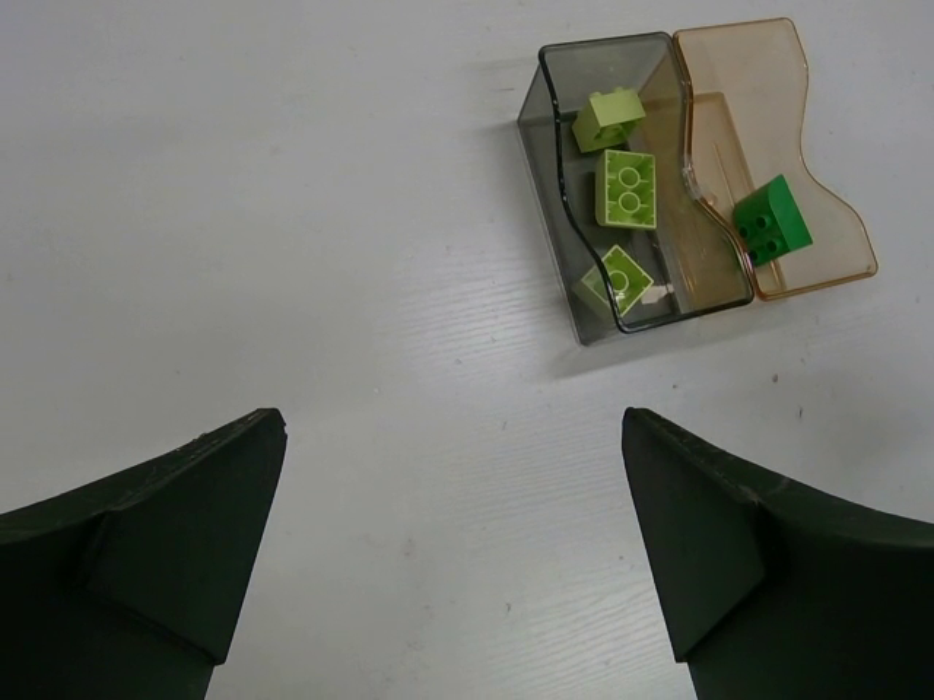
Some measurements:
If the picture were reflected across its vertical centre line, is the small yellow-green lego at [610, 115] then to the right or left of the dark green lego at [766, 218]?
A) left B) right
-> B
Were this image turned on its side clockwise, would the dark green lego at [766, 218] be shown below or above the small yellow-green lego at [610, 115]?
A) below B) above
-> A
